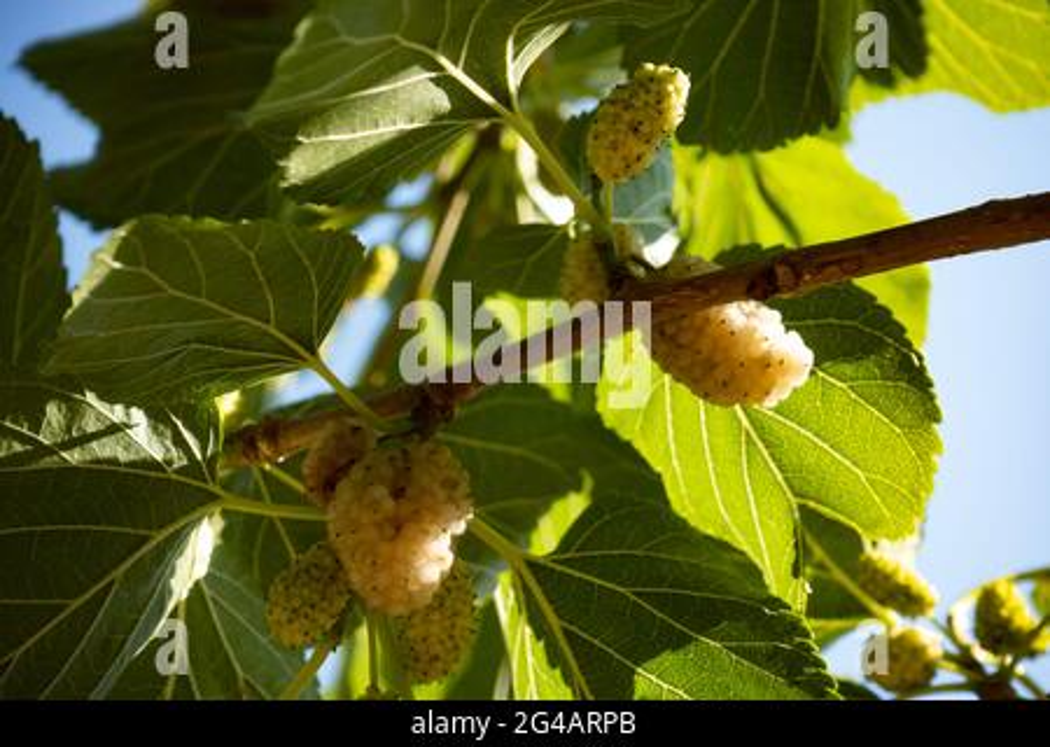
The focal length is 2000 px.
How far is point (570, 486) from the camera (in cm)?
36.0
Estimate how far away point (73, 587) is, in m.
0.28
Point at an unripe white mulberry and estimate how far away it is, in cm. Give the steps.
Pixel: (400, 524)
Edge pixels: (376, 610), (423, 442)
Apparent size = sqrt((423 - 376)**2 + (610 - 442)**2) = 174 px
Actual size ~ 2.2 cm
Distance = focal length * actual size / apparent size = 2000 * 2.2 / 174 = 25.3 cm
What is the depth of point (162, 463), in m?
0.28
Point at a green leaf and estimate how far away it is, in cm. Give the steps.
Pixel: (796, 440)
Edge pixels: (654, 465), (936, 409)
Apparent size = sqrt((936 - 654)**2 + (465 - 409)**2) = 288 px
Actual size ~ 4.4 cm
Distance = focal length * actual size / apparent size = 2000 * 4.4 / 288 = 30.6 cm
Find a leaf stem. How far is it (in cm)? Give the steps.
Pixel: (850, 582)
Edge pixels: (803, 531), (892, 626)
Apparent size = sqrt((892 - 803)**2 + (626 - 531)**2) = 130 px
Actual size ~ 2.3 cm
Distance = focal length * actual size / apparent size = 2000 * 2.3 / 130 = 35.4 cm
